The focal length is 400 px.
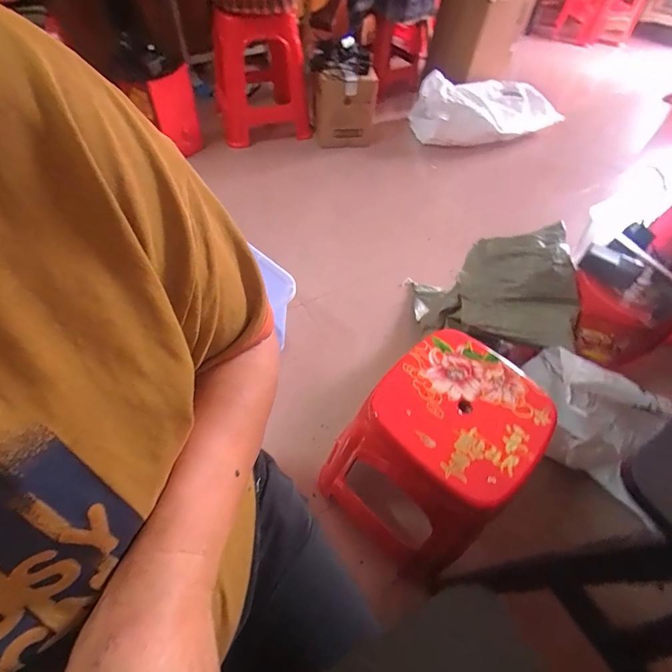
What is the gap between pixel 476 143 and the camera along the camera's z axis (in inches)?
70.01

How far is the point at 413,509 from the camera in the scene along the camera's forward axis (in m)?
0.958

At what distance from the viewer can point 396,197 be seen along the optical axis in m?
1.678

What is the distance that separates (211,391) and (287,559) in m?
0.237

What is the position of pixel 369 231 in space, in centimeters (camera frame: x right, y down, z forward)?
(13.3, -42.0, 161.5)

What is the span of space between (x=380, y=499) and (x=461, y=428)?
444 mm

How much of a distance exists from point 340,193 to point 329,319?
2.091ft

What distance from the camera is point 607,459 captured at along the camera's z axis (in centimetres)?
90.3

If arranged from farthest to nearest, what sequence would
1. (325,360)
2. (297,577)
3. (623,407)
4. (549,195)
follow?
(549,195), (325,360), (623,407), (297,577)

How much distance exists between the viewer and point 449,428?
632 mm

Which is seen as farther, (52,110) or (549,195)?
(549,195)

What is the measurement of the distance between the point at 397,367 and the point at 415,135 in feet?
5.181

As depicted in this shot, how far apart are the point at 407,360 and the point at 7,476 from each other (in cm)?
59.6

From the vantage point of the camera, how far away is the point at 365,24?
73.46 inches

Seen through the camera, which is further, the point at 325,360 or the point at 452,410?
the point at 325,360

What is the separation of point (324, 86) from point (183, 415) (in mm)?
1694

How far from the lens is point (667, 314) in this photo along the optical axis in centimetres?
94.4

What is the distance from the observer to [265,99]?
1.870m

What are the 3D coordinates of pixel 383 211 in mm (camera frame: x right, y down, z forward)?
(197, -516, 1658)

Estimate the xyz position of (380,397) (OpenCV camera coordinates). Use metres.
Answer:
(0.072, 0.100, 0.653)

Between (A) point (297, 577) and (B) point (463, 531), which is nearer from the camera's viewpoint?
(A) point (297, 577)

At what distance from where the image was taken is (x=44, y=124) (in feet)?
0.496

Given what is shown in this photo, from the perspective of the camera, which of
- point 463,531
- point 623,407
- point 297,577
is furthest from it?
point 623,407
